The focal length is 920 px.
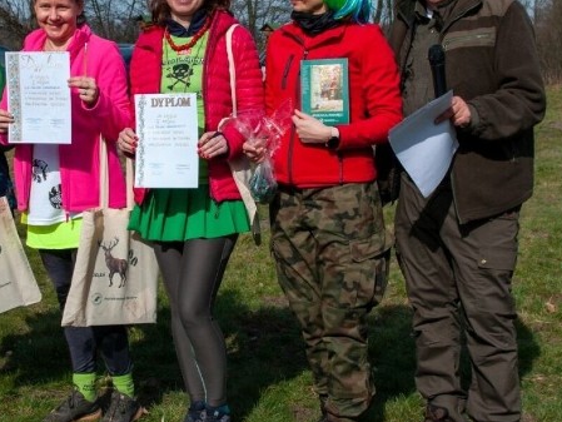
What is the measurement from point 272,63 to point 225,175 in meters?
0.52

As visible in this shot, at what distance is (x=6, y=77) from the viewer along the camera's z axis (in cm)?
378

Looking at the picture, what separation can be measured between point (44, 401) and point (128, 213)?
1.19 m

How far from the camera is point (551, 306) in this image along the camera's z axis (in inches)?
260

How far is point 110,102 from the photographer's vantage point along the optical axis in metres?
3.91

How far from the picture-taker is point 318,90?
3678 millimetres

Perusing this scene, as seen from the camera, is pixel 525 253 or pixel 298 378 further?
pixel 525 253

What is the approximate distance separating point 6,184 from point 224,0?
54.8 inches

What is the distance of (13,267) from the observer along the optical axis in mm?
4222

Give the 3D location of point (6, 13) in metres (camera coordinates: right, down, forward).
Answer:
(-8.43, -6.09, 27.66)

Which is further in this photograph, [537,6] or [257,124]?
[537,6]

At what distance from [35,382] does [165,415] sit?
0.87 m

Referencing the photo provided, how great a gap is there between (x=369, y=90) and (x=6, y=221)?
177 centimetres

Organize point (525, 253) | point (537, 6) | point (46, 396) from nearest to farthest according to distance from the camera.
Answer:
point (46, 396) → point (525, 253) → point (537, 6)

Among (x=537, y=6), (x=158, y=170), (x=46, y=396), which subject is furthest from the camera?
(x=537, y=6)

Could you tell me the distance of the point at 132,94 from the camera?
158 inches

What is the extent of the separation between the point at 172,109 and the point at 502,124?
4.18ft

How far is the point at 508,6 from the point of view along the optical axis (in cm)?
369

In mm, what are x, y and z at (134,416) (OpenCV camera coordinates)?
(-686, 959, 4318)

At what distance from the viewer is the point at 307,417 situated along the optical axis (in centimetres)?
456

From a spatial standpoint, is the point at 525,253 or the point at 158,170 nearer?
the point at 158,170

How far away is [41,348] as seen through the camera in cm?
534

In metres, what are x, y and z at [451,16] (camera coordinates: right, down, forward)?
(0.68, -0.78, 3.74)
